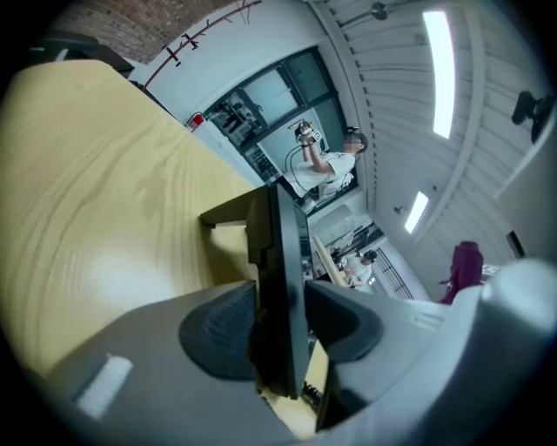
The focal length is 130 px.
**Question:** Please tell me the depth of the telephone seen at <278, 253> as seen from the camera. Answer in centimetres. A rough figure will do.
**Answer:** roughly 9 centimetres

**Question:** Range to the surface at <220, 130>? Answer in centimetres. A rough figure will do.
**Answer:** roughly 179 centimetres

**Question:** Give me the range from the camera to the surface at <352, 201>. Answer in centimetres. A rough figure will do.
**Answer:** roughly 353 centimetres

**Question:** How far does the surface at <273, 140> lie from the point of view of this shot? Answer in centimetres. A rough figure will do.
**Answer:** roughly 220 centimetres

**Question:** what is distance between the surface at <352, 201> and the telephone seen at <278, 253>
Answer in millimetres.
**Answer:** roughly 4062 millimetres

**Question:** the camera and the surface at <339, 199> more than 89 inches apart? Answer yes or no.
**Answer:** yes

